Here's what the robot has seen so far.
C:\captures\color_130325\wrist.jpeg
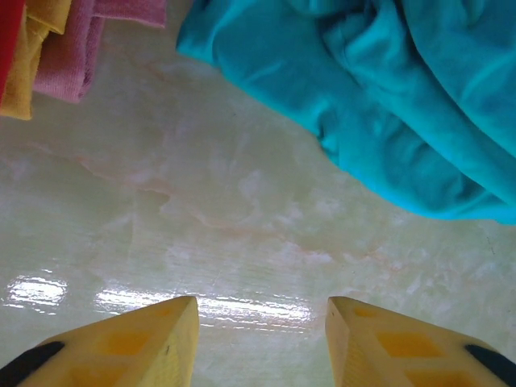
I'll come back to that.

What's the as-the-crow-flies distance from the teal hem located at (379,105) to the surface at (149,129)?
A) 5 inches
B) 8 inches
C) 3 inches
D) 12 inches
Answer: A
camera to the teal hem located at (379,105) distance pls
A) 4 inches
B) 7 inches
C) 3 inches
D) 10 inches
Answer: B
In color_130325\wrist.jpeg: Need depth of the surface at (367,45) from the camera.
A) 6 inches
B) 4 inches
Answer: A
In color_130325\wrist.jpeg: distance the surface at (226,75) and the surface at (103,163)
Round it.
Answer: 3 inches
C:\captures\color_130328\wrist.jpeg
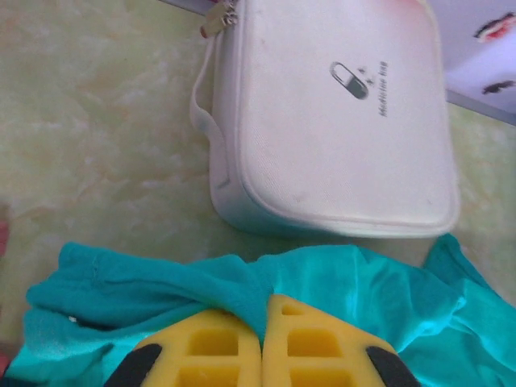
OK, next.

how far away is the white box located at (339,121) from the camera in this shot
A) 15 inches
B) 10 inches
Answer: B
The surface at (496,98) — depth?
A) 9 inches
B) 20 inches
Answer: B
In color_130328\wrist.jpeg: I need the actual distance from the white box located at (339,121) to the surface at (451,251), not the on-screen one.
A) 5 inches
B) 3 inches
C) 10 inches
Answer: C
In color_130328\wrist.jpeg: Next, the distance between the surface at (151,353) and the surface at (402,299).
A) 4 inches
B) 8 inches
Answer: B
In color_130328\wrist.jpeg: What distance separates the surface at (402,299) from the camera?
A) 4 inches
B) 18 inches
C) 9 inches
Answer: C
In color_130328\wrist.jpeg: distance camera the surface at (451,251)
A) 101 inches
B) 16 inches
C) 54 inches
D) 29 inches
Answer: B
